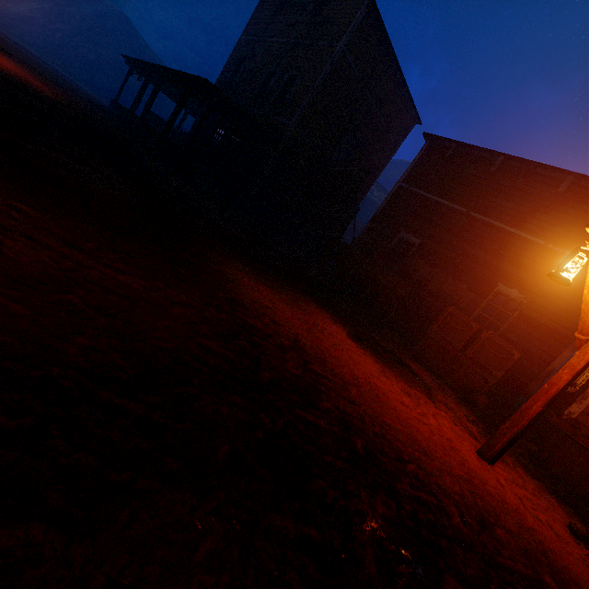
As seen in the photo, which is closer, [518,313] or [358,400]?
[358,400]

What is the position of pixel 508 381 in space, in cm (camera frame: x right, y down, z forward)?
(639, 260, 880)

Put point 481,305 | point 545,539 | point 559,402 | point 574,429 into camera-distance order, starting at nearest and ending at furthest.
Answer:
point 545,539, point 574,429, point 559,402, point 481,305

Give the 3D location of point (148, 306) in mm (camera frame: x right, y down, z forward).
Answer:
(-1194, 94, 2410)

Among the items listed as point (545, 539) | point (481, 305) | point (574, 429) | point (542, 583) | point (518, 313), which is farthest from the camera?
point (481, 305)

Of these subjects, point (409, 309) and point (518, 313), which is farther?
point (409, 309)

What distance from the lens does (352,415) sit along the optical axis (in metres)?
2.97

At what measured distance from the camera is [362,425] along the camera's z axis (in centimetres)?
289

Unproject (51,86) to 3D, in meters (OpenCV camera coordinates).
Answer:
(-10.30, -8.81, 12.51)

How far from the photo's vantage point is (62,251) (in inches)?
92.1

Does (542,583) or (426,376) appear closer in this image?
(542,583)

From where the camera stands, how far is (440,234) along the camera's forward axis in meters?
11.0

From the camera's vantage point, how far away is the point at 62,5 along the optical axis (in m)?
43.8

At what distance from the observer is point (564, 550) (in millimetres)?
3221

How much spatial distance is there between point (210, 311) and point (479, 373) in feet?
24.5

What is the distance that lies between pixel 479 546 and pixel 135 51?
63.4 m

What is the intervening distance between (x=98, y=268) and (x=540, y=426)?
10.5 meters

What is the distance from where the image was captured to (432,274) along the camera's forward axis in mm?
10852

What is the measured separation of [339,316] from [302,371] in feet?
13.7

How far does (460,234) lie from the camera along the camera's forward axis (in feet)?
34.7

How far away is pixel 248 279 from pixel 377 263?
6019 mm

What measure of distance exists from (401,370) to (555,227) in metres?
7.39

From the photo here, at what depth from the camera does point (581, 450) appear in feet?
18.9
